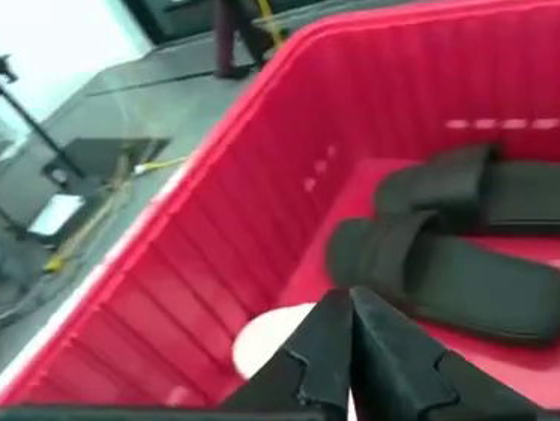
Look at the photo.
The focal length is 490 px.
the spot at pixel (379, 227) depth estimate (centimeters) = 50.3
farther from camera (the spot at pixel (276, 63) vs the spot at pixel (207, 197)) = spot at pixel (276, 63)
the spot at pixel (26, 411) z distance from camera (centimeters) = 3.5
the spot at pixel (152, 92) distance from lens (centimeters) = 436.4
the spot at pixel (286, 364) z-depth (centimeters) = 6.7
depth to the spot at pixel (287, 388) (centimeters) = 6.1
